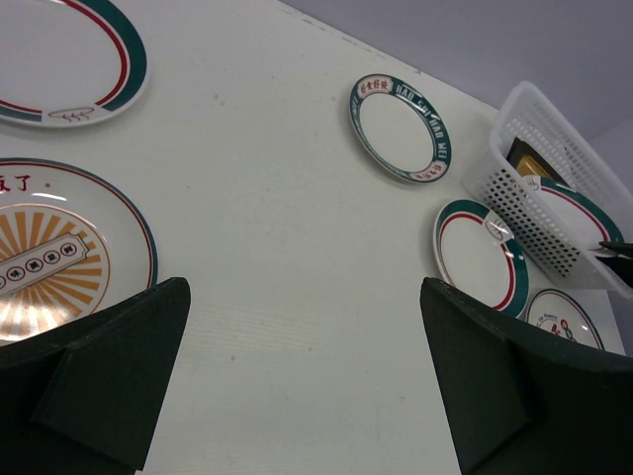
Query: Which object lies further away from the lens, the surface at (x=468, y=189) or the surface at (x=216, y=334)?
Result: the surface at (x=468, y=189)
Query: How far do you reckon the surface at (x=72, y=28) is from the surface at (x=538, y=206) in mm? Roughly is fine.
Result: 637 millimeters
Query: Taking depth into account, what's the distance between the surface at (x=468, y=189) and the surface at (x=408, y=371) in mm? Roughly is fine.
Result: 332 millimeters
